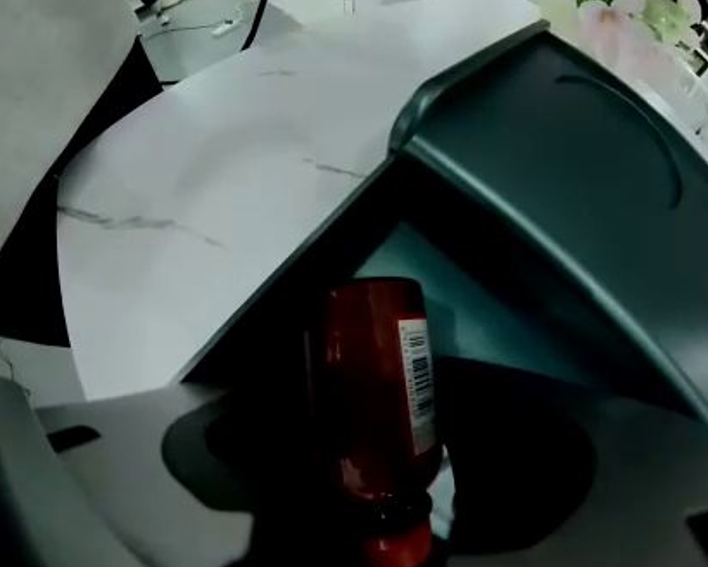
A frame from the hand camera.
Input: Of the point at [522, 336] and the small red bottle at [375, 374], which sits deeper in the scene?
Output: the point at [522, 336]
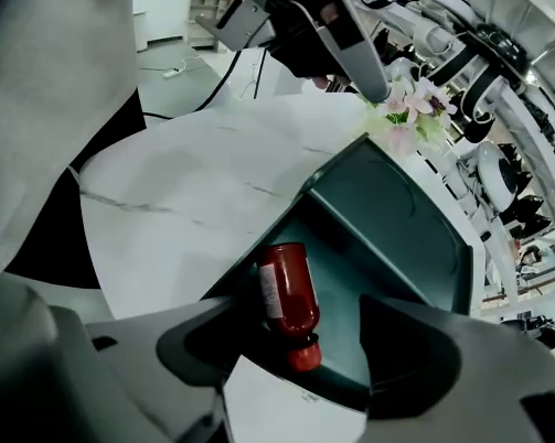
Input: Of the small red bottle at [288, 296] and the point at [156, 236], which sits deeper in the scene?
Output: the point at [156, 236]
